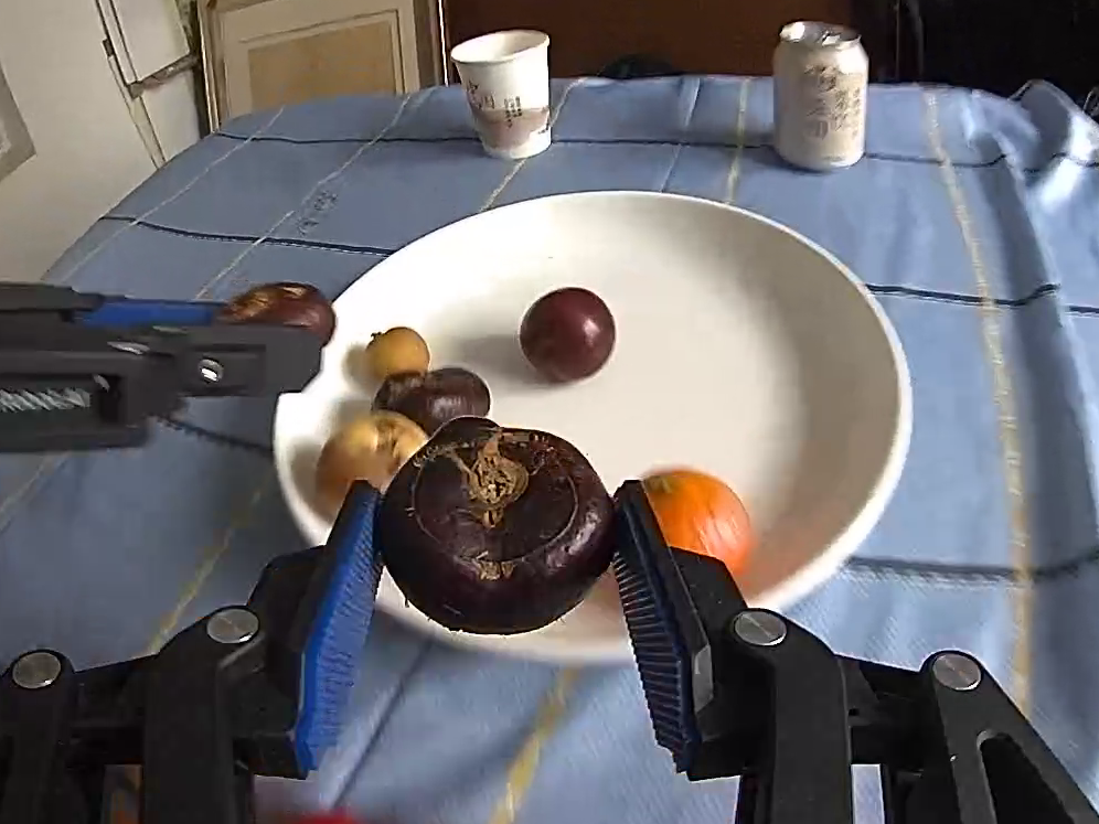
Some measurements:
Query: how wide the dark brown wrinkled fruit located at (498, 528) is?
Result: About 40 mm.
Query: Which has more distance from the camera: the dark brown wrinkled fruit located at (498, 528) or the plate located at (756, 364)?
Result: The plate.
